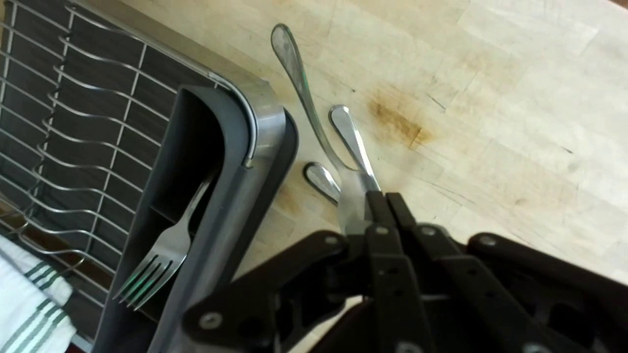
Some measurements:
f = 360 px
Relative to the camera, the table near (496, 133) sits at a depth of 338 mm.
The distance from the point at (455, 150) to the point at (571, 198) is 112 mm.
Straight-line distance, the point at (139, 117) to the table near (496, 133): 368 mm.
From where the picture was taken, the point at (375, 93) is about 359 mm away.
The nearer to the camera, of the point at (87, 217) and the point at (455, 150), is the point at (455, 150).
